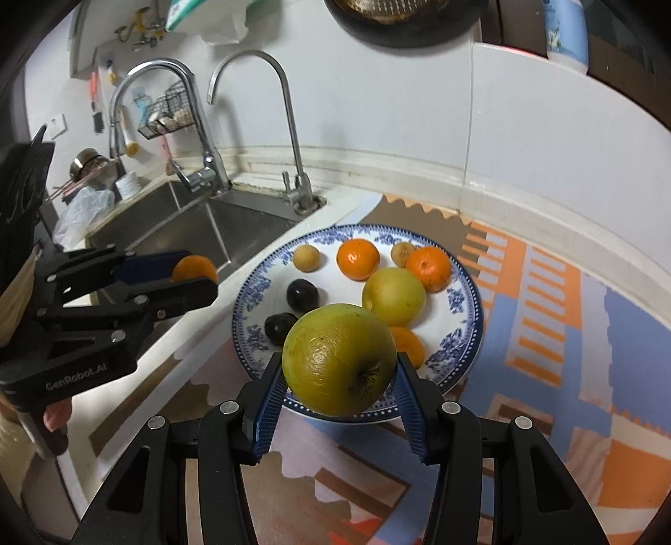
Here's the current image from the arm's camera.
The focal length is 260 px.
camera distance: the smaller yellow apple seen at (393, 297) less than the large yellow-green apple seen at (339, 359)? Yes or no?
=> no
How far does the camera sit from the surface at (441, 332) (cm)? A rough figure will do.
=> 19 cm
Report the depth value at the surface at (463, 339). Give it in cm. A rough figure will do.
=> 18 cm
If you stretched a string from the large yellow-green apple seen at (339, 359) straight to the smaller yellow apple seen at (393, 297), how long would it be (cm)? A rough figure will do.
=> 9 cm
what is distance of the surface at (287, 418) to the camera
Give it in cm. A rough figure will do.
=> 16 cm
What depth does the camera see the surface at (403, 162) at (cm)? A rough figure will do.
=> 34 cm
